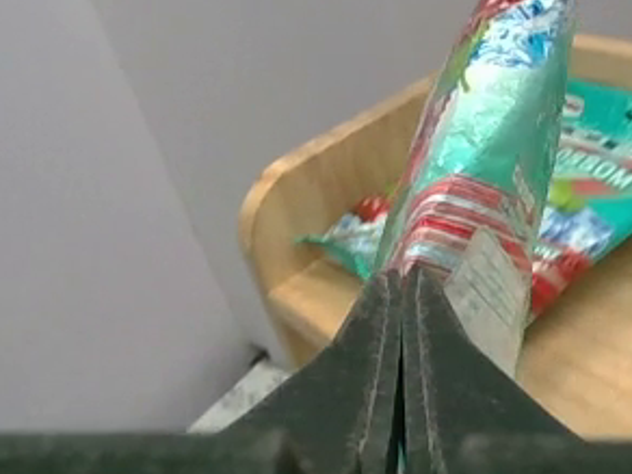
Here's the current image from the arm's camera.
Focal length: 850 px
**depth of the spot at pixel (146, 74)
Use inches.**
36.0 inches.

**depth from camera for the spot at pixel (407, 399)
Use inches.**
3.6 inches.

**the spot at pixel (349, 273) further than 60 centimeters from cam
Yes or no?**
No.

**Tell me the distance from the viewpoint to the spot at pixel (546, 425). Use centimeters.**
8.2 centimeters.

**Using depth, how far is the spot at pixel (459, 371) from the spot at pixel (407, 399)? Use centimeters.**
0.9 centimeters.

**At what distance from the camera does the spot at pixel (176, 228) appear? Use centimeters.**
102.3 centimeters.

